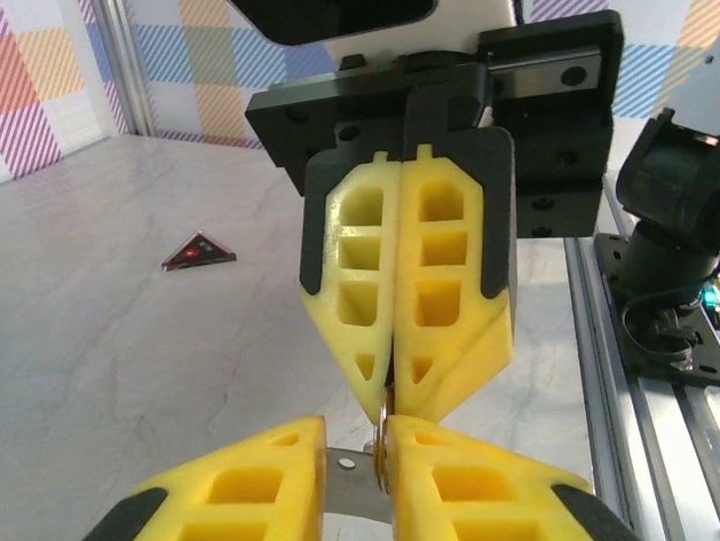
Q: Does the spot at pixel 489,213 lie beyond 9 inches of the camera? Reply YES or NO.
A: NO
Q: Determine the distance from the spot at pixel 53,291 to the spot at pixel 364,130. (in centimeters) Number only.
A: 39.9
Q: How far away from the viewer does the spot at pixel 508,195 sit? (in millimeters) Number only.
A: 100
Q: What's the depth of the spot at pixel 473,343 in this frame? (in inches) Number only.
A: 3.8
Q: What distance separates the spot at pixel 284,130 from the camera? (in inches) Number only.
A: 5.3
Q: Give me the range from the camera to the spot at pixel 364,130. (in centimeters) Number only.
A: 12.3
